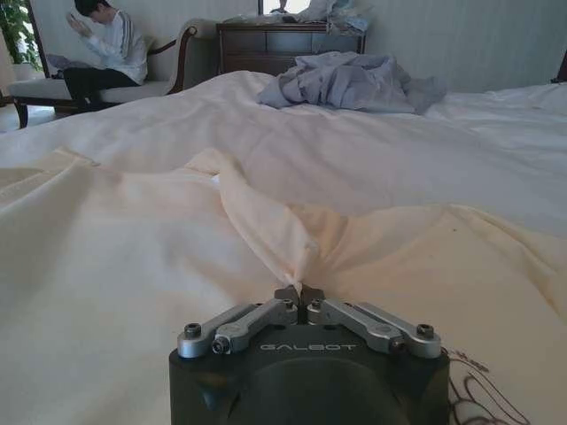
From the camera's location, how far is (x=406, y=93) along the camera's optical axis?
88.4 centimetres

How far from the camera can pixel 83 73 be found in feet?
8.925

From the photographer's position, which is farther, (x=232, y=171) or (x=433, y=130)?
(x=433, y=130)

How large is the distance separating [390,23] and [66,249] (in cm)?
324.8

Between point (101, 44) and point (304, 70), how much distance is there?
3.161m

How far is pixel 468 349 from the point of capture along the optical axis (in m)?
0.193

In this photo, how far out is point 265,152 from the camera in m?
0.479

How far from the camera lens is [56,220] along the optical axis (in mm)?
245

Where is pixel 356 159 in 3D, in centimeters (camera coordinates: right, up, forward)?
(10.5, 7.5, 47.7)

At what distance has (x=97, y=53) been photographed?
330.9cm

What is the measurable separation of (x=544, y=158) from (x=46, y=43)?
4.478m

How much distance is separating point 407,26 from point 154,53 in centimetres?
225.7

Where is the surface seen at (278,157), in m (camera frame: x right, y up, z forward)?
(-0.002, 0.078, 0.470)

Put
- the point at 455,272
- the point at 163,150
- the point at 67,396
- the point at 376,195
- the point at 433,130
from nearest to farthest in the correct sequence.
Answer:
the point at 67,396, the point at 455,272, the point at 376,195, the point at 163,150, the point at 433,130

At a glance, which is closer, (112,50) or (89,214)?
(89,214)

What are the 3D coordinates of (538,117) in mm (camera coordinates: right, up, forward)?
(578, 219, 774)

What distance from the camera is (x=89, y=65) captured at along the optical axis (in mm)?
3430

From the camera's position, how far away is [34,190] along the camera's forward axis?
0.261m

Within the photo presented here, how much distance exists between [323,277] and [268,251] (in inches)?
1.98

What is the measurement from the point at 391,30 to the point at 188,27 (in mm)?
1641

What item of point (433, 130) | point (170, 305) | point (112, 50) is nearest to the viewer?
point (170, 305)

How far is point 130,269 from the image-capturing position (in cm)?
22.2

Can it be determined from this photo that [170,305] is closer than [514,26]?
Yes
